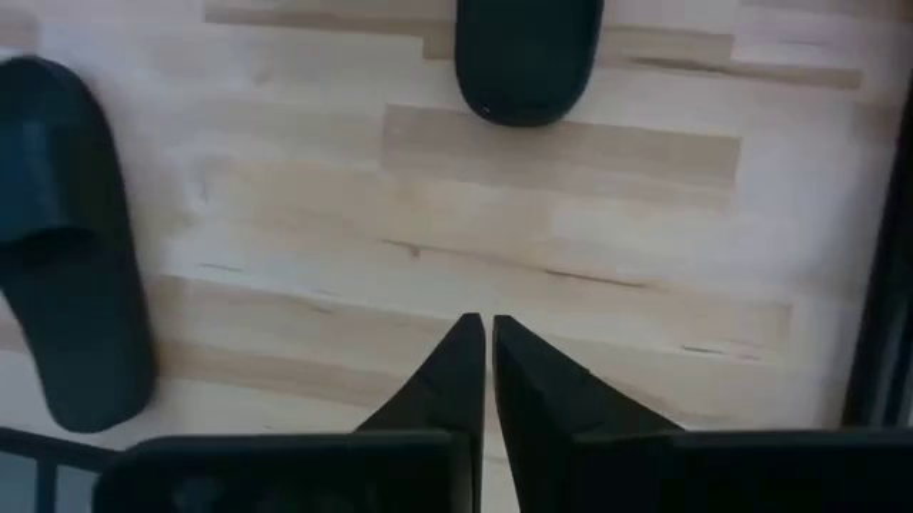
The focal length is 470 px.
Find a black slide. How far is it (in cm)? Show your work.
Position in the image: (72, 285)
Edge pixels: (28, 57), (98, 430)
Span in pixels = √((98 − 28)² + (430 − 57)²) = 380 px
Real span ≈ 26.0 cm
Depth = focal length × real span / span in pixels = 470 × 26.0 / 380 = 32.2 cm
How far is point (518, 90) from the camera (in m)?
0.276
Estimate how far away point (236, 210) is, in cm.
32.6
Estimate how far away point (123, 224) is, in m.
0.322
